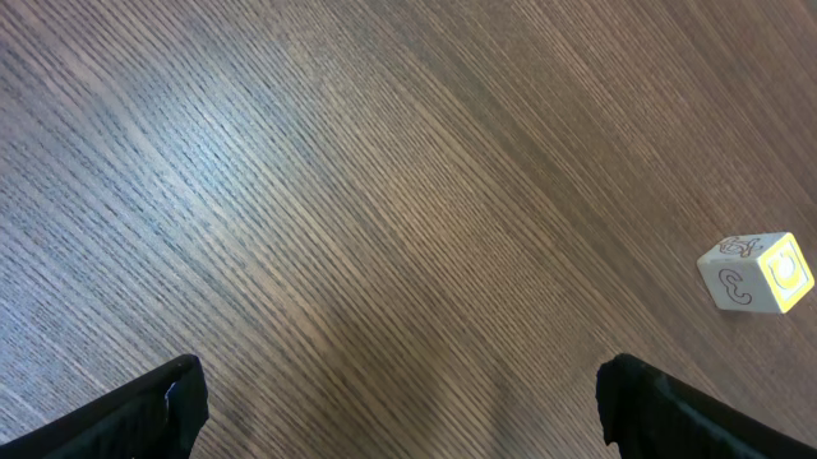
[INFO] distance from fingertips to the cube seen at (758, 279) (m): 0.195
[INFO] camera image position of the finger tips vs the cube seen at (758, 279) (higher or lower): lower
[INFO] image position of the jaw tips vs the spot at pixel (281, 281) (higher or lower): lower
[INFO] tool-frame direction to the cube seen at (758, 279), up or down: down
